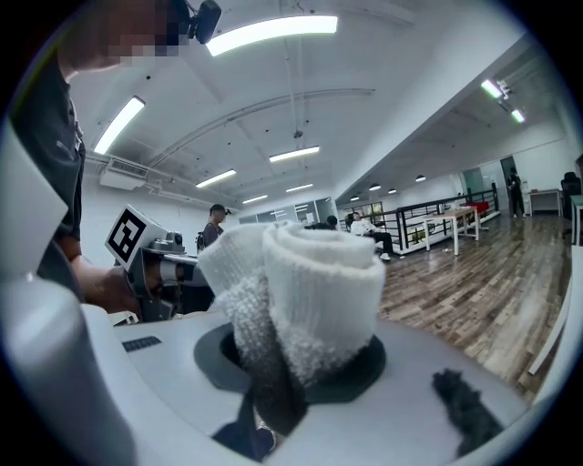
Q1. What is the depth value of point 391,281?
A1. approximately 174 cm

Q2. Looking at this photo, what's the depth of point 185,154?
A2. approximately 277 cm

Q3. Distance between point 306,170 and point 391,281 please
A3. approximately 528 cm

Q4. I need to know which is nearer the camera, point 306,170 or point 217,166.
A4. point 217,166

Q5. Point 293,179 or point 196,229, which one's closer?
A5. point 196,229

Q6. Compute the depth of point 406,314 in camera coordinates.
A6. approximately 103 cm

